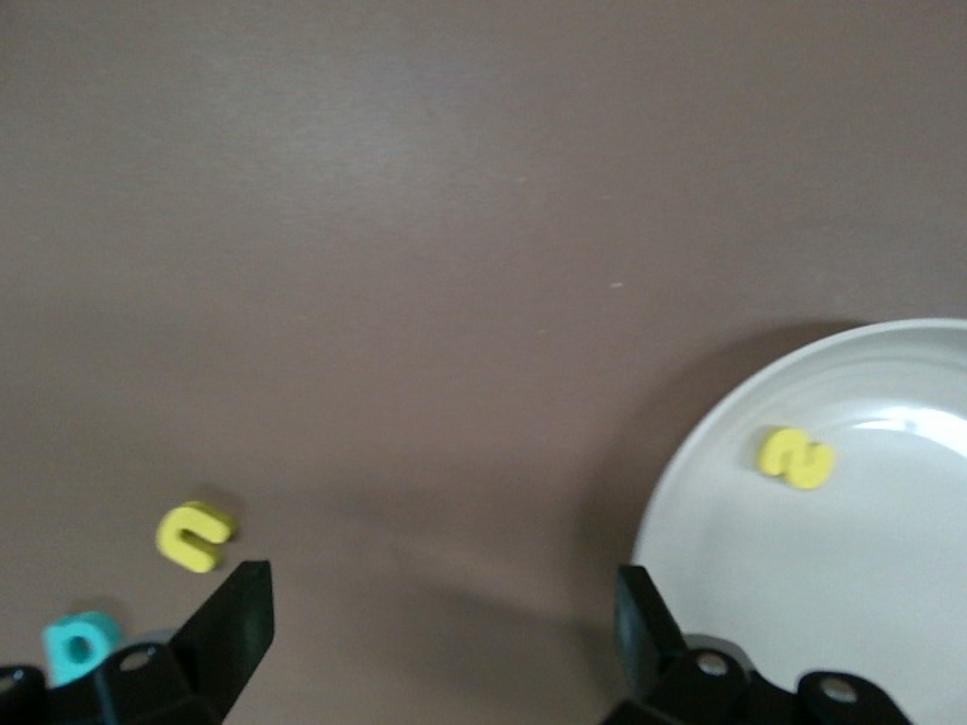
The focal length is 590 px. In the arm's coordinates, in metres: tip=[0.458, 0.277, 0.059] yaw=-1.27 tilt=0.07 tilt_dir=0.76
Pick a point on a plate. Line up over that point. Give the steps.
Plate: pixel (840, 574)
Where the gripper would land: (464, 506)
Error right in the image ≈ 0.147 m
Error up in the image ≈ -0.027 m
Image right, in the arm's axes = (cos(yaw), sin(yaw)) = (cos(-1.27), sin(-1.27)) = (0.296, -0.955)
Image up, in the arm's axes = (-sin(yaw), cos(yaw)) = (0.955, 0.296)
Move = error right · image right + error up · image up = 0.147 · (0.296, -0.955) + (-0.027) · (0.955, 0.296) = (0.018, -0.148) m
Target = tip + move = (0.458, 0.277) + (0.018, -0.148) = (0.476, 0.129) m
Length of the move = √(0.018² + (-0.148)²) = 0.149 m
Lined up to begin with (within 0.02 m)? 0.149 ≥ 0.02, so no
